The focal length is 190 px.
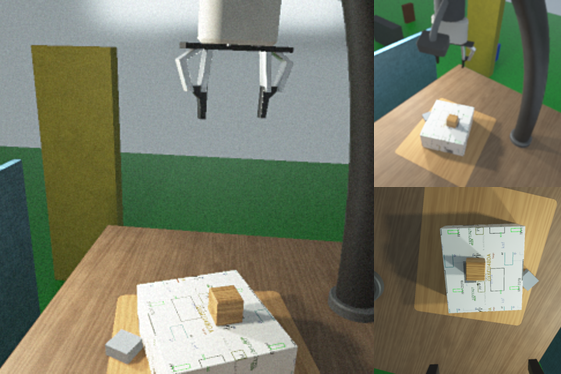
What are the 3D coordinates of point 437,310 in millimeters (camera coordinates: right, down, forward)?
(-81, 84, 537)

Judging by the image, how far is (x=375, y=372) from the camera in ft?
5.723

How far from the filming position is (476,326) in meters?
0.551

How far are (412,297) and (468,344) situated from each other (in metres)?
0.213

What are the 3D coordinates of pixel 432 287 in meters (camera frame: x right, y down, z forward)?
(-0.091, 0.018, 0.513)

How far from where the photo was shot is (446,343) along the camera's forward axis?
1.878ft

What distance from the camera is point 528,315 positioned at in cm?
53.4

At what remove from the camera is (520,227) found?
0.375 meters

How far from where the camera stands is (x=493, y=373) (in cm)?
60.8

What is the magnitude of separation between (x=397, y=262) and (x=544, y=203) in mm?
382

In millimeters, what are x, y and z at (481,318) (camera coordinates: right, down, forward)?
(41, 106, 540)

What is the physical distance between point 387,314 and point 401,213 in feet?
0.890

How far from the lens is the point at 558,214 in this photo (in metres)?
0.439

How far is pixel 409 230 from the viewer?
467 millimetres

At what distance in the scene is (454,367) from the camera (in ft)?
1.979
